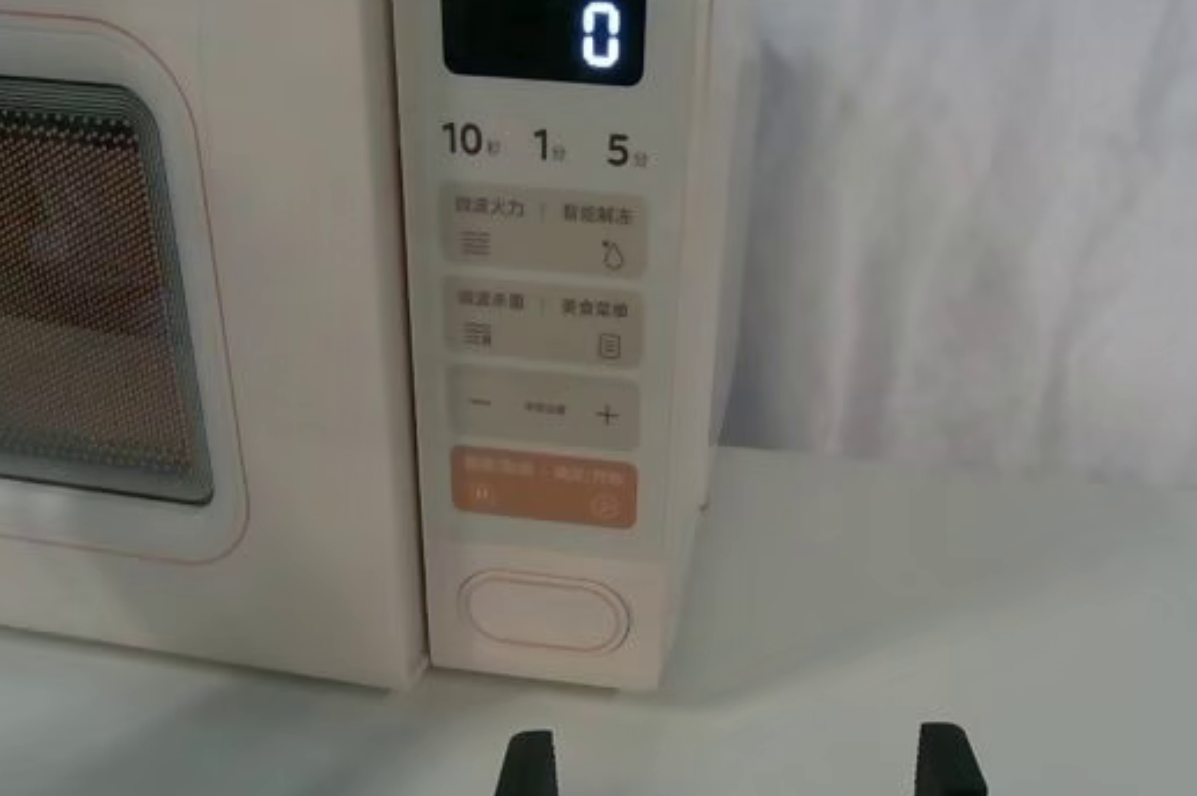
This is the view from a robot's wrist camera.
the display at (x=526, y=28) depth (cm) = 23.0
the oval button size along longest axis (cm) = 5.6
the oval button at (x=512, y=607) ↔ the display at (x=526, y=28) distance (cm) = 17.4
